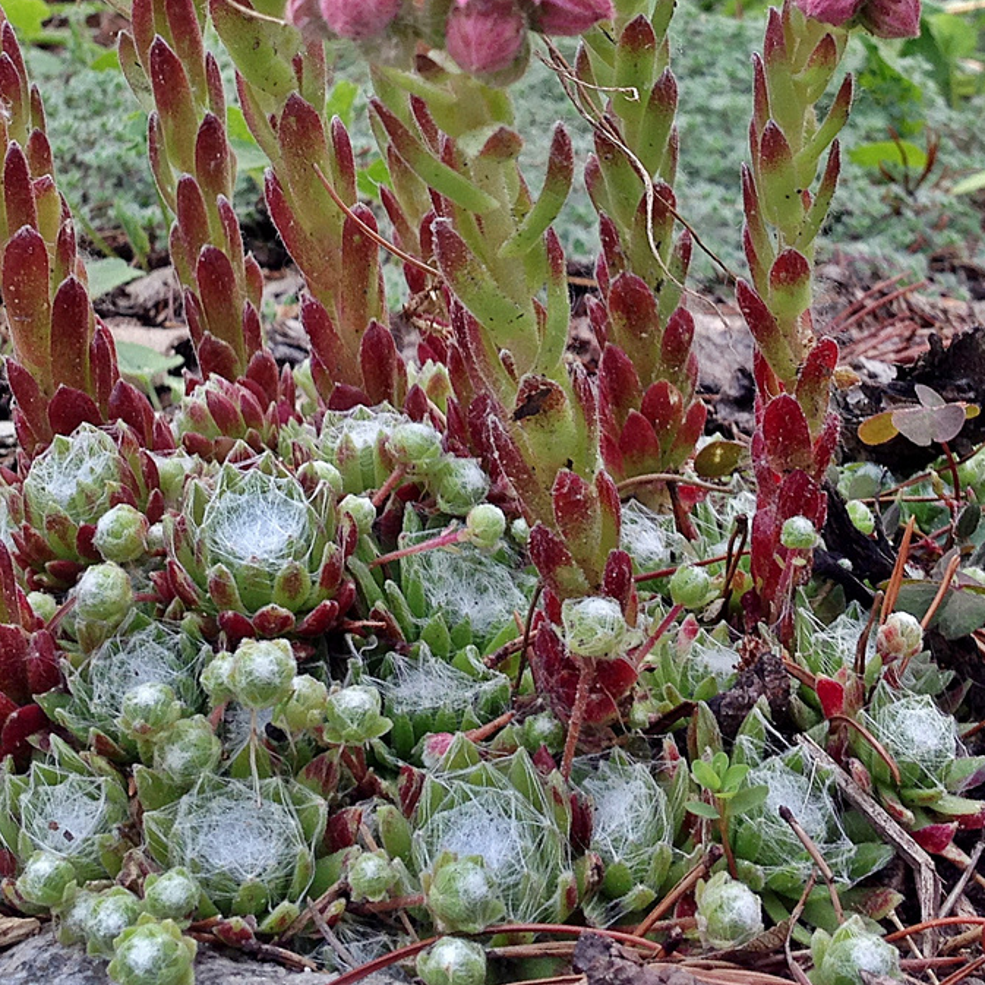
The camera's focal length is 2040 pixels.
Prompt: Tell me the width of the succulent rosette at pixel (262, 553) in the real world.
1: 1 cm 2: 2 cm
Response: 2

